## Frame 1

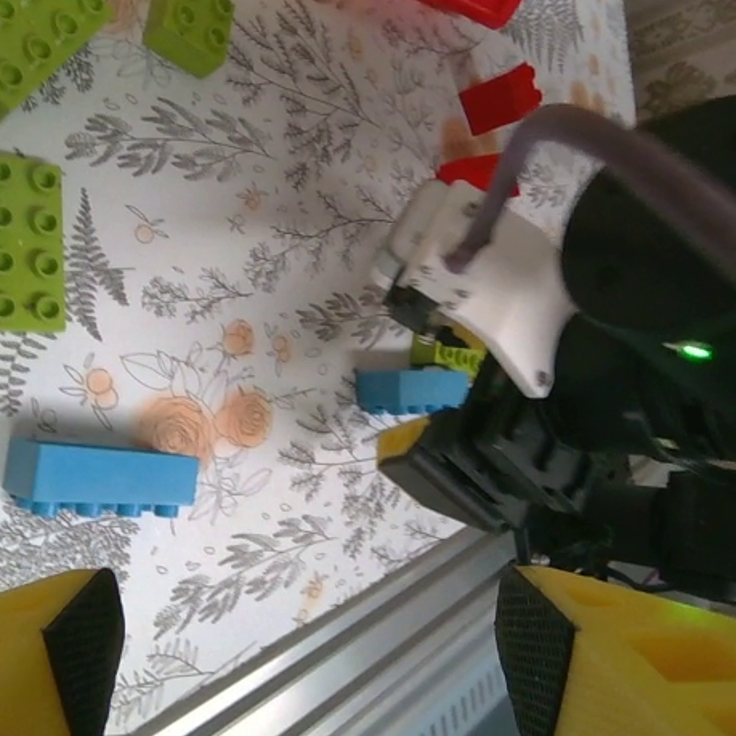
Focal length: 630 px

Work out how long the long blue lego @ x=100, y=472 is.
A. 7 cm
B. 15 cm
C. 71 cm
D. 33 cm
A
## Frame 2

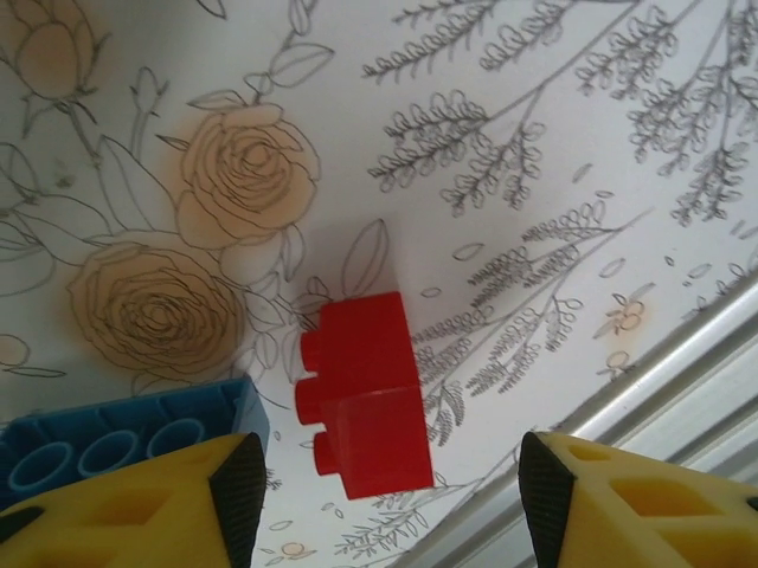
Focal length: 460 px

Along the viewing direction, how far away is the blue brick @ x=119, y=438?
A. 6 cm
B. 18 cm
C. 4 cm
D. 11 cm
D
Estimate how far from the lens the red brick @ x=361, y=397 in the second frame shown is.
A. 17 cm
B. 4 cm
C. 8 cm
C
